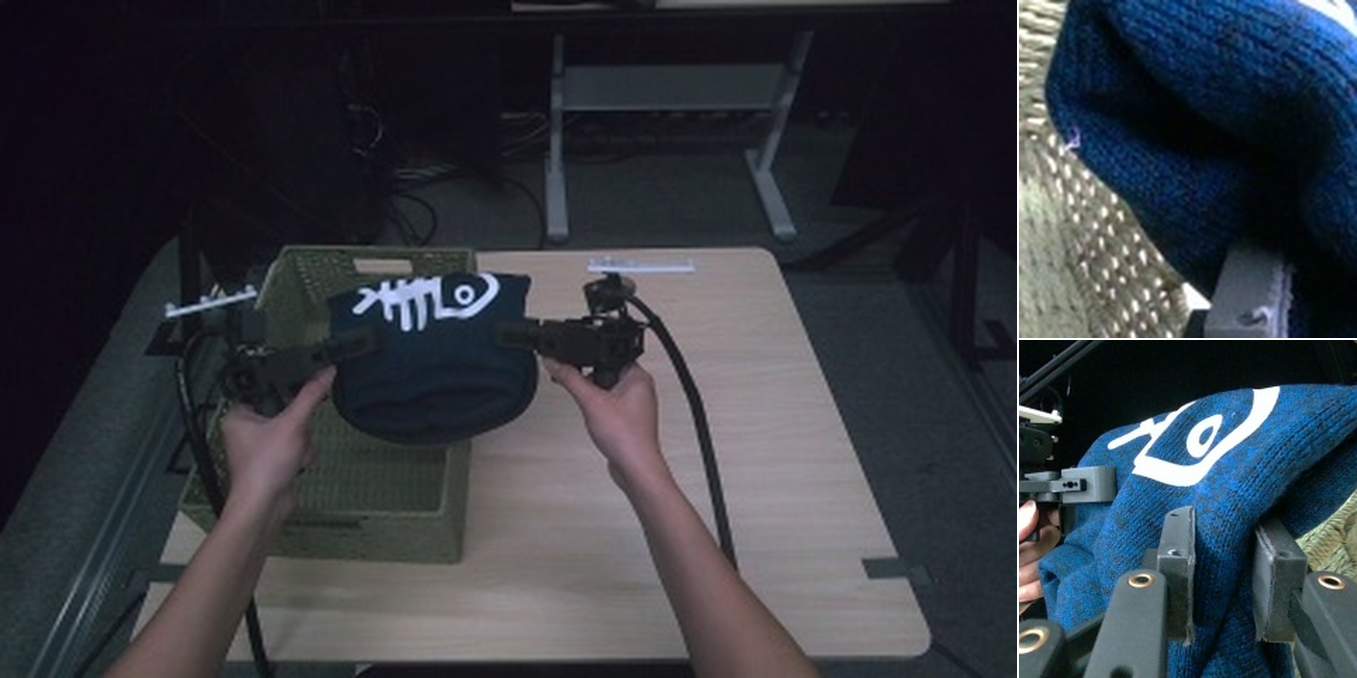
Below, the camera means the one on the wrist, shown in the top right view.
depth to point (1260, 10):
86 mm
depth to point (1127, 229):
306 mm
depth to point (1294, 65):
82 mm
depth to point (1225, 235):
100 mm
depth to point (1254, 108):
87 mm
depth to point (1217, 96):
89 mm
